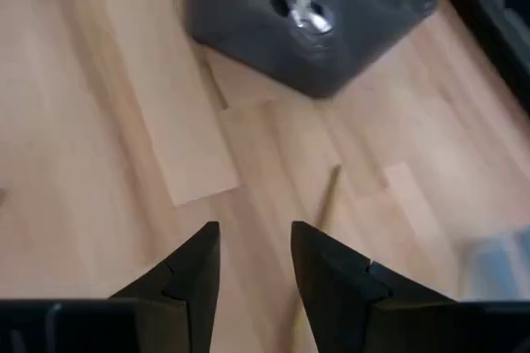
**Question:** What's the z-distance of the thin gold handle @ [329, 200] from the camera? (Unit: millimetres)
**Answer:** 197 millimetres

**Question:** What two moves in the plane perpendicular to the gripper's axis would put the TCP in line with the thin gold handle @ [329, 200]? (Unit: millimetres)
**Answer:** right 50 millimetres; down 27 millimetres

